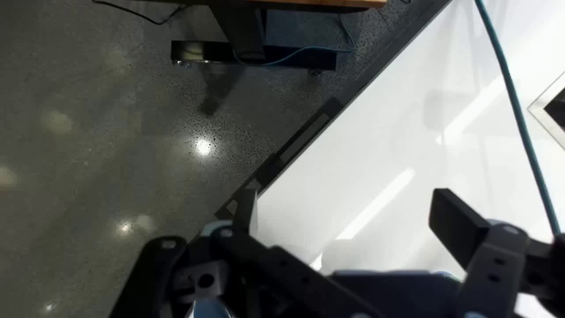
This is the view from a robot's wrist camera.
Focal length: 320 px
Query: Given point [520, 205] and point [38, 201], return the one closer to the camera.
Options: point [520, 205] | point [38, 201]
Result: point [520, 205]
Query: Given point [103, 32] and point [405, 278], return the one closer to the camera.
Options: point [103, 32] | point [405, 278]
Result: point [405, 278]
Query: Given point [331, 296] and point [83, 73], return the one closer to the camera.
Options: point [83, 73] | point [331, 296]
Result: point [331, 296]
Query: What's the depth to point [484, 233]?
Options: 12.3 cm | 6.5 cm | 44.0 cm | 23.3 cm
Result: 12.3 cm
Query: Point [520, 205] is how far from point [103, 32]?
Options: 281.4 cm | 149.1 cm
Result: 149.1 cm
Query: How far is point [38, 201] away from point [331, 296]?
Options: 84.8 cm | 42.0 cm | 171.6 cm
Result: 171.6 cm
Query: Could you work out the distance between point [405, 278] and point [83, 73]?
Options: 156.2 cm | 71.1 cm | 32.4 cm | 343.1 cm
Result: 156.2 cm
